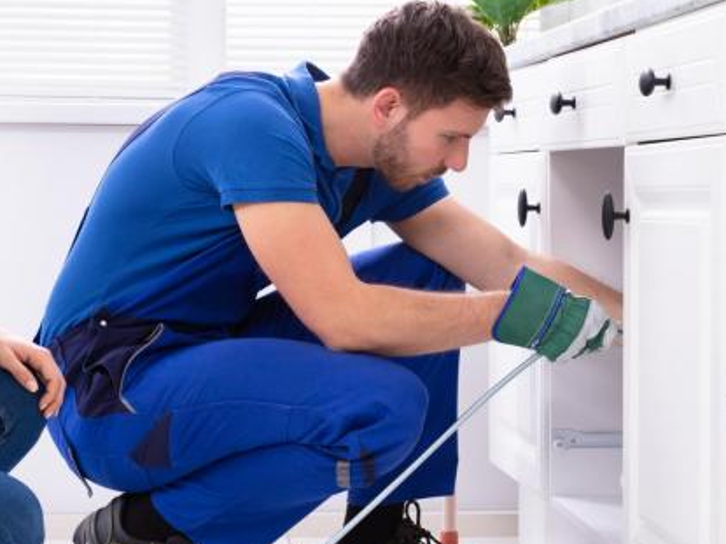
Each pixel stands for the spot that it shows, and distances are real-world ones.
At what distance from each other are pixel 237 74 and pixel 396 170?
27 cm

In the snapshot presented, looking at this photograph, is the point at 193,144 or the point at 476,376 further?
the point at 476,376

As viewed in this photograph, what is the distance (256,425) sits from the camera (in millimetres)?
2030

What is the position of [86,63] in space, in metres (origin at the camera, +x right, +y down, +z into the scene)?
(-0.58, -0.44, 3.10)

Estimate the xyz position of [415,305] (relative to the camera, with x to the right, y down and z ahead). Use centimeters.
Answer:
(7, 5, 202)

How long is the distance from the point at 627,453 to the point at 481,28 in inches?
25.1

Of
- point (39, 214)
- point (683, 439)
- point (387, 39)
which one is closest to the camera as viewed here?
point (683, 439)

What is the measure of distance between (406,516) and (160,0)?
130cm

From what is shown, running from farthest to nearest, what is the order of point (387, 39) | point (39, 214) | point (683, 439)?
point (39, 214), point (387, 39), point (683, 439)

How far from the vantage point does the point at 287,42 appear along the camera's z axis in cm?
317

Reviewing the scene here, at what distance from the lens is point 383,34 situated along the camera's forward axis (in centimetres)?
211

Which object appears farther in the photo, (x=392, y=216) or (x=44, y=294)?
(x=44, y=294)

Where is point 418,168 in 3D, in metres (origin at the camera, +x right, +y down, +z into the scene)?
(0.08, -0.15, 2.15)

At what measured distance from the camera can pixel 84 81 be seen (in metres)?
3.10

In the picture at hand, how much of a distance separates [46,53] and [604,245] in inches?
53.0

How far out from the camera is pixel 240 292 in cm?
227

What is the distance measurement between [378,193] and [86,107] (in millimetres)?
922

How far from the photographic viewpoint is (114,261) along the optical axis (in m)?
2.14

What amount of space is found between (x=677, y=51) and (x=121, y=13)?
163 cm

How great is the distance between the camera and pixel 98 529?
7.15ft

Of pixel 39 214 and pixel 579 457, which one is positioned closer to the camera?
pixel 579 457

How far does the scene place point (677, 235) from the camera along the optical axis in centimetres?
177

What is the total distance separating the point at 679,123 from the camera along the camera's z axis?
1765mm
